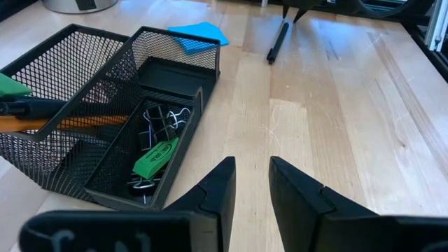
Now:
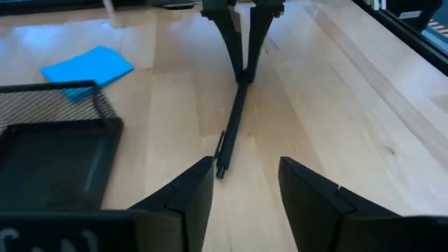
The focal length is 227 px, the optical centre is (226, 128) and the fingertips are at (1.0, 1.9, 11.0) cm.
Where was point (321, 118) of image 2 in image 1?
[358, 112]
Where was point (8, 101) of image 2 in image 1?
[149, 38]
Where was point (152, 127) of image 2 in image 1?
[237, 83]
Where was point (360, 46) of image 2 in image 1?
[405, 74]
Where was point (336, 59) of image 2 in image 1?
[382, 77]
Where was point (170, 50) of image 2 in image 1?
[256, 38]
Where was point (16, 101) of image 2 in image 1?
[153, 39]
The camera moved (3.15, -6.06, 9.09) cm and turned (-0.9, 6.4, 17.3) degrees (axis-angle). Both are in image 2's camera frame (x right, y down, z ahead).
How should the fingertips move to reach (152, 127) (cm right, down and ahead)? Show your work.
Match in image 1: (237, 83)
Lens distortion: small
Without the rotation = (237, 83) rotated by (0.9, -6.4, -17.3) degrees = (197, 82)
Shift in x = 197 - 152 = 45 px
Pixels from centre = 197 - 226 = -29 px
Depth = (focal length * move right - pixels from centre * move ahead) / shift = (227 * 3.15 - (-29) * 9.09) / 45 = (715.05 - (-263.61)) / 45 = 978.66 / 45 = 21.7 cm
Right of the camera = (x - centre x) * depth / focal length = (152 - 226) * 21.7 / 227 = -7.1 cm
Down from the camera = (y - centre y) * depth / focal length = (127 - 128) * 21.7 / 227 = -0.1 cm
Offset = (right, down, depth) - fingertips = (-7.1, -0.1, 21.7) - (1.0, 1.9, 11.0) = (-8.1, -2.0, 10.7) cm
Would closing now pinch that exact spot? no
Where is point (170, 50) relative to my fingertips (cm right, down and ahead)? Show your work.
Match in image 1: (256, 38)
Lens distortion: small
Without the rotation = (256, 38) rotated by (0.9, -6.4, -17.3) degrees = (202, 33)
Shift in x = 202 - 170 = 32 px
Pixels from centre = 202 - 226 = -24 px
Depth = (focal length * move right - pixels from centre * move ahead) / shift = (227 * 3.15 - (-24) * 9.09) / 32 = (715.05 - (-218.16)) / 32 = 933.21 / 32 = 29.2 cm
Right of the camera = (x - centre x) * depth / focal length = (170 - 226) * 29.2 / 227 = -7.2 cm
Down from the camera = (y - centre y) * depth / focal length = (50 - 128) * 29.2 / 227 = -10.0 cm
Offset = (right, down, depth) - fingertips = (-7.2, -10.0, 29.2) - (1.0, 1.9, 11.0) = (-8.2, -11.9, 18.2) cm
Would closing now pinch that exact spot? no
